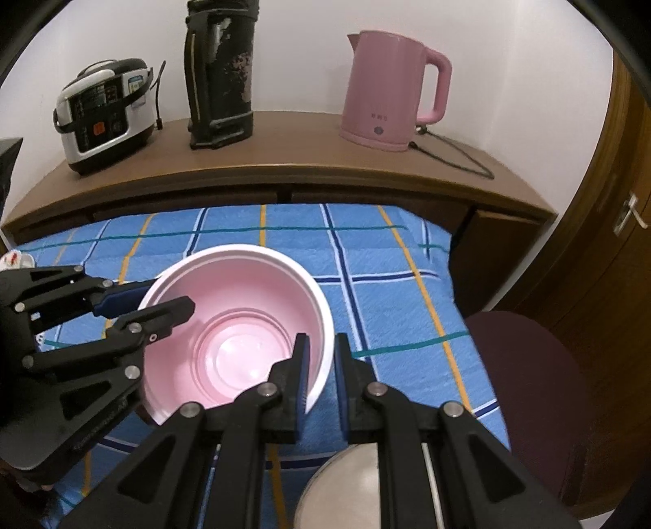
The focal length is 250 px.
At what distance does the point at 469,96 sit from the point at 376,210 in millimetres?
673

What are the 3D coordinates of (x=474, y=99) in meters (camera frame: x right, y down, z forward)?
(0.515, -0.587, 0.538)

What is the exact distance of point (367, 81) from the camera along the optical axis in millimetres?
324

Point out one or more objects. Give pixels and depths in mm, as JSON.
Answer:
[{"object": "wooden sideboard", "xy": [285, 170], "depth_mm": 310}]

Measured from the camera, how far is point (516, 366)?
337 mm

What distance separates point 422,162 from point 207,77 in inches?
15.37

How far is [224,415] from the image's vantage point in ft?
0.231

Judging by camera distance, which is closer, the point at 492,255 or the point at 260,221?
the point at 260,221

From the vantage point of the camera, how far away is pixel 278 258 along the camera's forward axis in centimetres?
14.8

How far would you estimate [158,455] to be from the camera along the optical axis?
0.047 meters

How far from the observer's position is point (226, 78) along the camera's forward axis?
264 mm

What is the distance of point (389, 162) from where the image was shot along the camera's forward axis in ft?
1.177

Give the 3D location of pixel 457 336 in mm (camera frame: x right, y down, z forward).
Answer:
(135, 58, 209)

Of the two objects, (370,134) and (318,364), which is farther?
(370,134)

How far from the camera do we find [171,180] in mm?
283

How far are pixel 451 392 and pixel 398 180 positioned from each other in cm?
29.6

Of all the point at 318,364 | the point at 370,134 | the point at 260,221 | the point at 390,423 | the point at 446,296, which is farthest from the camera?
the point at 370,134

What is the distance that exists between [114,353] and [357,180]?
13.41 inches
